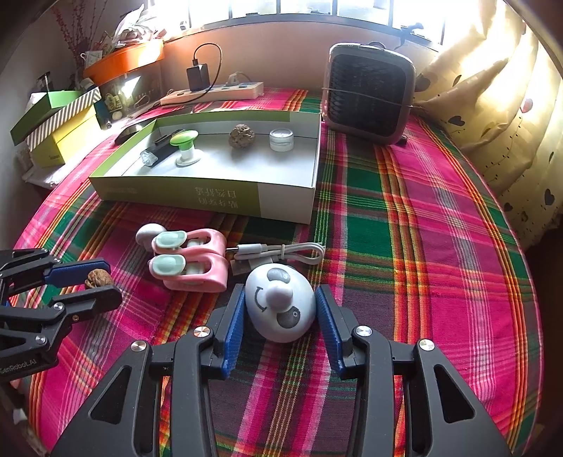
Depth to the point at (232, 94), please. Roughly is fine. 38cm
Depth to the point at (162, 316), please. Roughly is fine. 12cm
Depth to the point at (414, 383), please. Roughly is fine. 5cm
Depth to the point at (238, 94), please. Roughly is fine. 38cm
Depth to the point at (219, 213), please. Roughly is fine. 17cm
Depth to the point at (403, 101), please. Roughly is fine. 19cm
